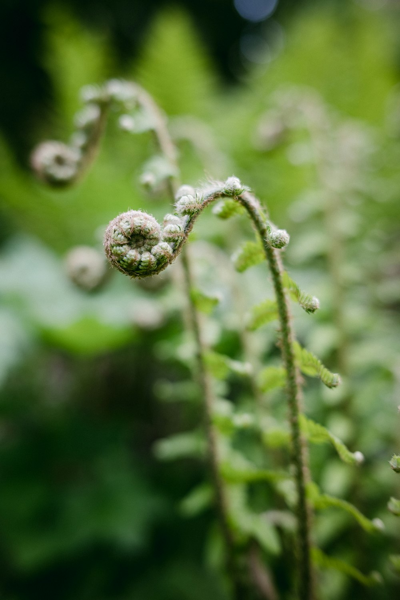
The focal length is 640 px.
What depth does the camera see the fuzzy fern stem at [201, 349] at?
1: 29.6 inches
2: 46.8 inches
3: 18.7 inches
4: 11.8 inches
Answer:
4: 11.8 inches
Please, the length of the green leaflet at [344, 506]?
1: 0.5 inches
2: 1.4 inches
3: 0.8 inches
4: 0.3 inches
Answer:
2: 1.4 inches
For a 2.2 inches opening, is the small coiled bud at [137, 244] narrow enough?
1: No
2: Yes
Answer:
2: Yes
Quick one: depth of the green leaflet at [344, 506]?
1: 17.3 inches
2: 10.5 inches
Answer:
2: 10.5 inches
